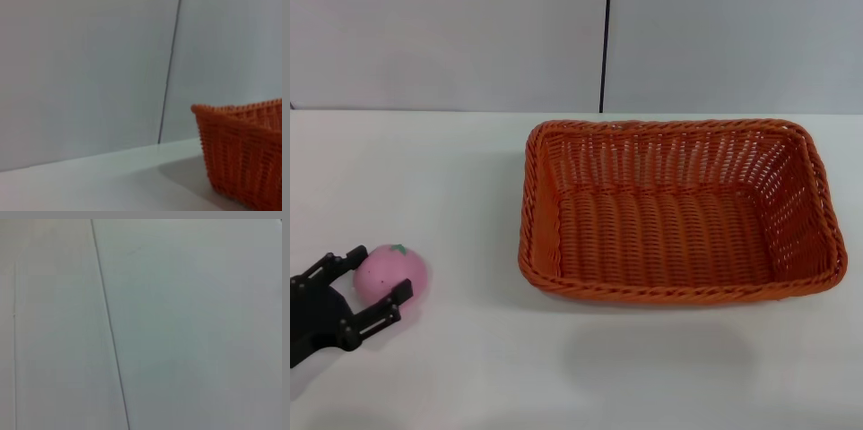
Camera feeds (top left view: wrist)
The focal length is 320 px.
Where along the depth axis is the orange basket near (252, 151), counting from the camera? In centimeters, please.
Maybe 42.0 cm.
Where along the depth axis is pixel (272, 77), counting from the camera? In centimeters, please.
The depth is 77.5 cm.
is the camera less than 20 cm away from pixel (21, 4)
No
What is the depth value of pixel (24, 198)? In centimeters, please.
I'd say 40.8 cm.
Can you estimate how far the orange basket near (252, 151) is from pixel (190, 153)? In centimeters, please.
Best guess: 21.4 cm.
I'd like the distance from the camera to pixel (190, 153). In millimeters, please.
The camera is 626 mm from pixel (190, 153).
